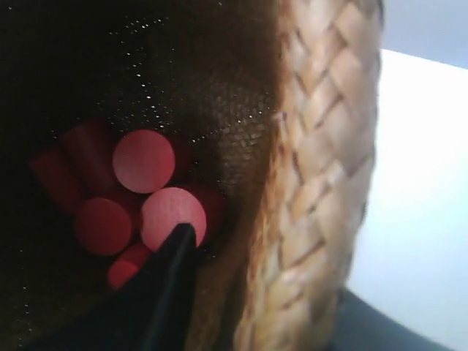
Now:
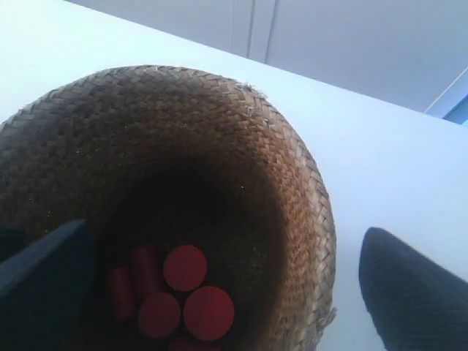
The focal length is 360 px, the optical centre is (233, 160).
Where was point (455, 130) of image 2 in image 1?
out of view
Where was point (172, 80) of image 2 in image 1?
out of view
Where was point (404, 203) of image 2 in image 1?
[461, 166]
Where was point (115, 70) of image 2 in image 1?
out of view
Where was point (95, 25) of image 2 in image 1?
out of view
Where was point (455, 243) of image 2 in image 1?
out of view
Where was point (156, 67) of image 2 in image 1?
out of view
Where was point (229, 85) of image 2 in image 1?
out of view
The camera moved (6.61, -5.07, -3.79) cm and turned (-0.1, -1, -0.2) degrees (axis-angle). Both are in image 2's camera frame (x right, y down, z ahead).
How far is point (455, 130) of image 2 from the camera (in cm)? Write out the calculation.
Same point in image 1: out of view, so can't triangulate
Estimated depth ≈ 54.8 cm
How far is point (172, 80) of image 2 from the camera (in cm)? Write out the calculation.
Same point in image 1: out of view, so can't triangulate
Estimated depth ≈ 29.4 cm
